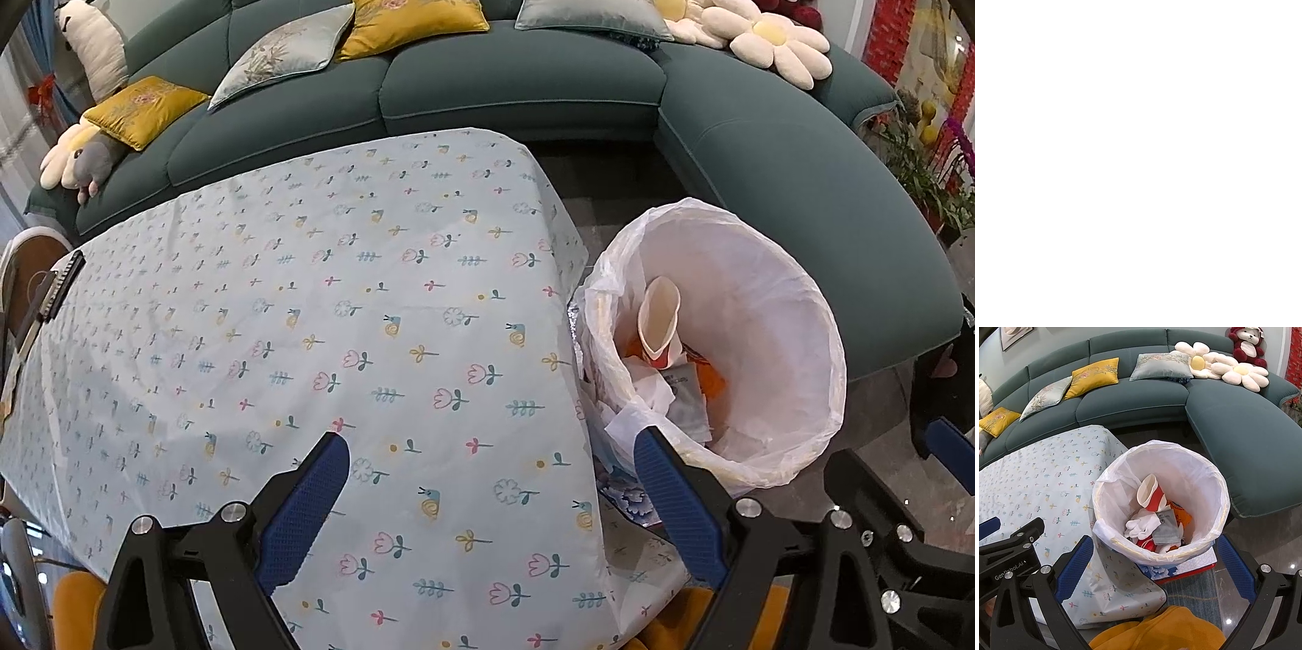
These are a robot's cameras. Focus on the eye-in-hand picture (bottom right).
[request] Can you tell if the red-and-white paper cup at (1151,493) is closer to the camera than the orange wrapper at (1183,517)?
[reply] Yep.
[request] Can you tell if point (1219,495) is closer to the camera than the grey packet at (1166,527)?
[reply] Yep.
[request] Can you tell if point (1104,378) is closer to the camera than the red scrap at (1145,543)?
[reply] Nope.
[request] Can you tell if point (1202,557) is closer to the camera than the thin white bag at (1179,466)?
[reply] Nope.
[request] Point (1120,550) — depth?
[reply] 22.5cm.
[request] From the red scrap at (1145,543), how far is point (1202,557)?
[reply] 20.2cm.
